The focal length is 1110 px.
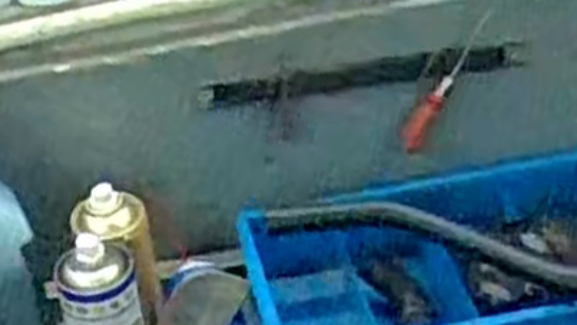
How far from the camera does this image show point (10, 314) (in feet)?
2.94

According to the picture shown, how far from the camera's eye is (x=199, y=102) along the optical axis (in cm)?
102.8

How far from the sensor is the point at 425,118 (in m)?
1.09

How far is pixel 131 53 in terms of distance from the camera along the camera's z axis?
3.172ft

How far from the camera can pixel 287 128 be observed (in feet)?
3.48

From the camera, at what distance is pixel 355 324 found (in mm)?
985

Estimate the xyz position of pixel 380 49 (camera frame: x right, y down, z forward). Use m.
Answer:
(0.081, -0.101, 1.004)

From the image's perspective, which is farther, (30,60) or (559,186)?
(559,186)

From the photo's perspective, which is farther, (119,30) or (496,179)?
(496,179)

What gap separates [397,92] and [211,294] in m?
0.26

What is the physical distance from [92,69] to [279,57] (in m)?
0.17

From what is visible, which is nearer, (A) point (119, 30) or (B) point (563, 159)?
(A) point (119, 30)

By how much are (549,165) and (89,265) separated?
0.46 meters

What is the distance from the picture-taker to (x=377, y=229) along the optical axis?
3.204 ft

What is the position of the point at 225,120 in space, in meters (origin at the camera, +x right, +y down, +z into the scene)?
(-0.060, -0.039, 1.050)

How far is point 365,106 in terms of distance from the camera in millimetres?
1062

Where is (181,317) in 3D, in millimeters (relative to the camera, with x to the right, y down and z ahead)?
(-93, 134, 963)

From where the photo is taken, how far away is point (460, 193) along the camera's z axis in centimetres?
105.0

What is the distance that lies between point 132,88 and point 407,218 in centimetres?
27.2

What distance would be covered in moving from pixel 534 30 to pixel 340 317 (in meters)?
0.32

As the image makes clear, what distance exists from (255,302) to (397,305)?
129 mm
